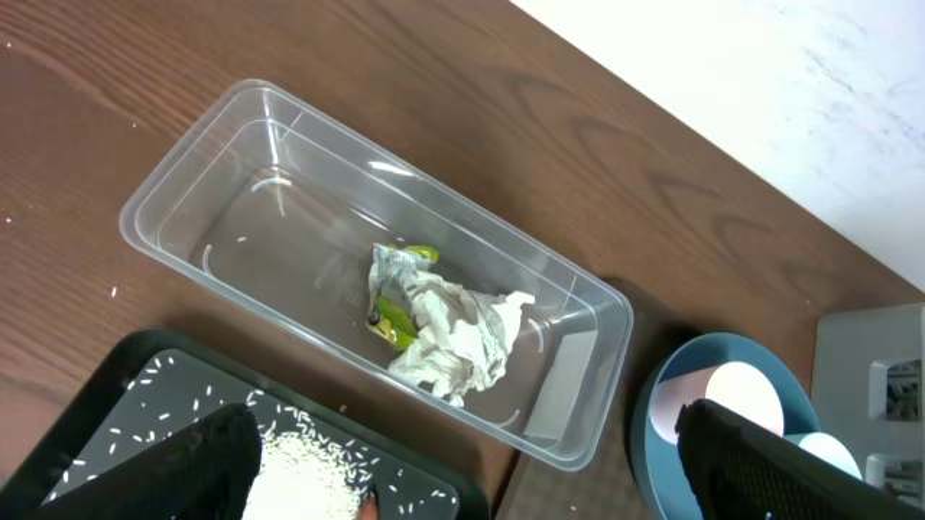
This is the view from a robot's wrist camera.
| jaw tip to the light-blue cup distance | 42 cm. |
